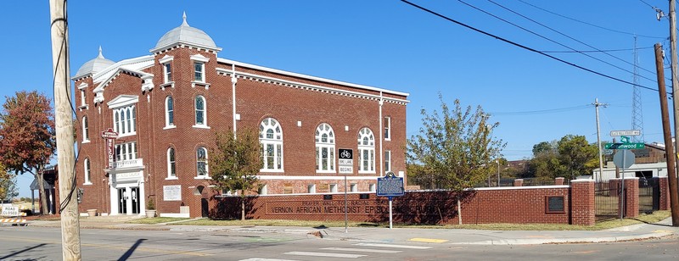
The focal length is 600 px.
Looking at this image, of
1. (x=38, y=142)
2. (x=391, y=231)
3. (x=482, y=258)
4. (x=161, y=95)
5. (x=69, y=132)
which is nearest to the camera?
(x=69, y=132)

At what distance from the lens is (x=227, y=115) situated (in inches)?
1674

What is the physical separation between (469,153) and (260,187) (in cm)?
2147

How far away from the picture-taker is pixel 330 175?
50.7m

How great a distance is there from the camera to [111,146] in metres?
45.1

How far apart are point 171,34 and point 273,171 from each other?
12.6m

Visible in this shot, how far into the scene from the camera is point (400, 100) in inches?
2267

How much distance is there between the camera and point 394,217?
2764 centimetres

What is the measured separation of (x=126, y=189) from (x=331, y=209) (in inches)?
829

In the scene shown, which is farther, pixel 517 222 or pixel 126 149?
pixel 126 149

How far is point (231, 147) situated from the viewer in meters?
33.8

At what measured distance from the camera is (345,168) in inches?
866

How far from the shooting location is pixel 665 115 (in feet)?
73.0

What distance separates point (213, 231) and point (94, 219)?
1897cm

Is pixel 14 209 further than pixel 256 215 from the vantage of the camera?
Yes

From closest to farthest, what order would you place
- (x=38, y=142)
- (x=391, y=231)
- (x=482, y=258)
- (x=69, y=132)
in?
(x=69, y=132), (x=482, y=258), (x=391, y=231), (x=38, y=142)

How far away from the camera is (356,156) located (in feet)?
174

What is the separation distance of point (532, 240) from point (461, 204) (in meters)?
7.52

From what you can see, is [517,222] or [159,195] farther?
[159,195]

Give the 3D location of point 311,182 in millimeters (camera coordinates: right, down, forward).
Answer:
(-2247, 4252, 48688)

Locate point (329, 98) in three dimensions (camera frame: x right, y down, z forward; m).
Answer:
(-0.84, -2.73, 51.22)

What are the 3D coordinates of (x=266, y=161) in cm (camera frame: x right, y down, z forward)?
(-556, 235, 4528)

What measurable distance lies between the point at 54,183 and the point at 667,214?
161 ft
